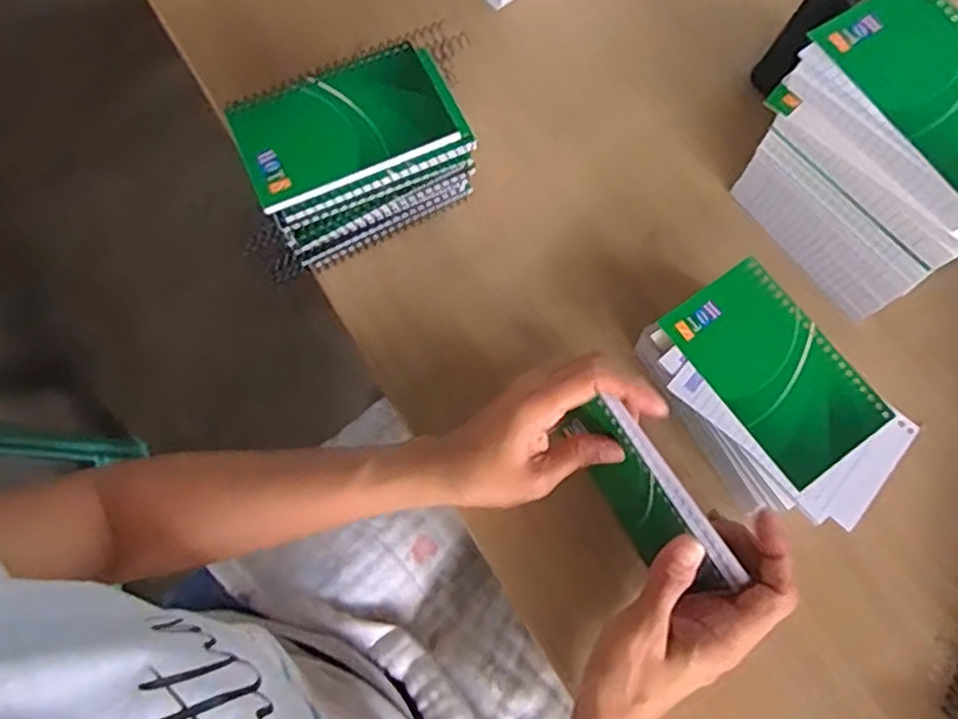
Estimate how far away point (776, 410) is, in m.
0.40
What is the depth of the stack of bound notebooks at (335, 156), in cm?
46.3
